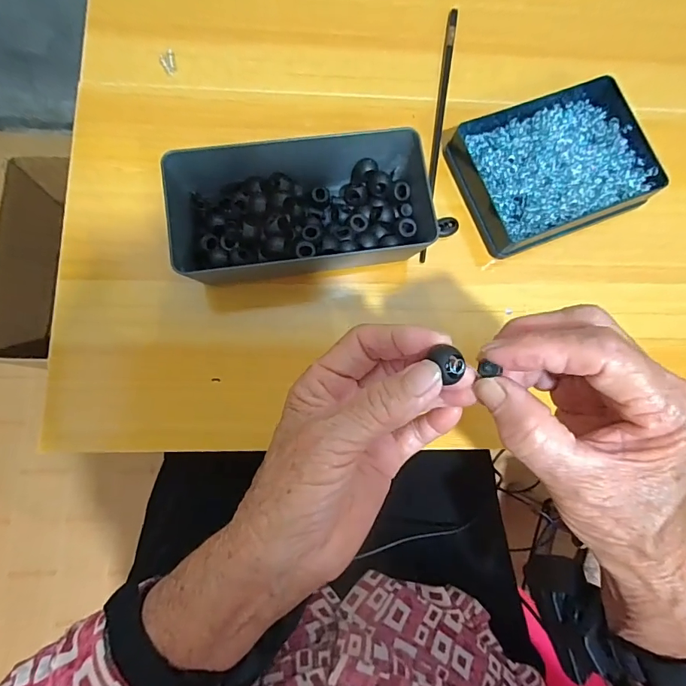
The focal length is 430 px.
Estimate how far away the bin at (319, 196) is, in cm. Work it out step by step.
Endpoints: (166, 224), (431, 196)
Physical span: about 20.3 cm
Apparent span = sqrt((431 - 166)^2 + (224 - 196)^2) = 266 px
Depth = focal length * physical span / apparent span = 430 * 20.3 / 266 = 32.8 cm
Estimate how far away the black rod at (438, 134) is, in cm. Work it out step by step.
Endpoints: (453, 7), (419, 261)
Physical span: about 21.9 cm
Apparent span = sqrt((453 - 419)^2 + (261 - 7)^2) = 256 px
Depth = focal length * physical span / apparent span = 430 * 21.9 / 256 = 36.8 cm
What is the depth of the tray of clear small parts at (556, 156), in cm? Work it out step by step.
Endpoints: (463, 199), (643, 131)
Physical span: about 15.9 cm
Apparent span = sqrt((643 - 463)^2 + (199 - 131)^2) = 192 px
Depth = focal length * physical span / apparent span = 430 * 15.9 / 192 = 35.6 cm
